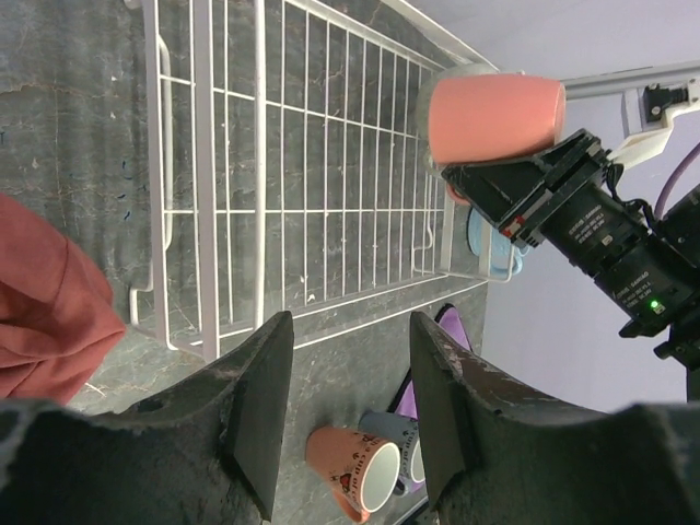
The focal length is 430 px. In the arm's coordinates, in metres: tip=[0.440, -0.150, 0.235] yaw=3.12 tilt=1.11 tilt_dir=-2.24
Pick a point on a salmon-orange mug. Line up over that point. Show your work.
Salmon-orange mug: pixel (358, 464)
Spot straight below the gripper: (98, 274)
Error right in the picture ≈ 0.195 m
Error up in the picture ≈ -0.199 m
Picture right, in the arm's axes = (cos(yaw), sin(yaw)) = (cos(3.12), sin(3.12)) = (-1.000, 0.022)
Picture up, in the arm's axes = (-sin(yaw), cos(yaw)) = (-0.022, -1.000)
Move = error right × picture right + error up × picture up = 0.195 × (-1.000, 0.022) + (-0.199) × (-0.022, -1.000) = (-0.191, 0.203) m
Goal = tip + move = (0.440, -0.150) + (-0.191, 0.203) = (0.249, 0.053) m
Distance to move = √((-0.191)² + 0.203²) = 0.279 m
Lined up before moving (within 0.02 m)? 0.279 ≥ 0.02, so no
